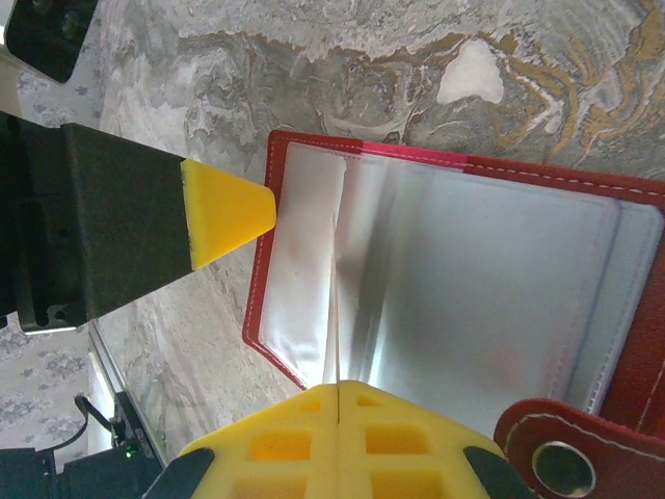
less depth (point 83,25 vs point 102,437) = point 83,25
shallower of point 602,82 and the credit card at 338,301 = point 602,82
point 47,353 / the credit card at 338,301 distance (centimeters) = 64
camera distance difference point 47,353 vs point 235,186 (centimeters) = 46
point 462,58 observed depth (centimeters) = 12
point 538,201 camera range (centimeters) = 10
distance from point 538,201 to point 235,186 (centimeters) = 9
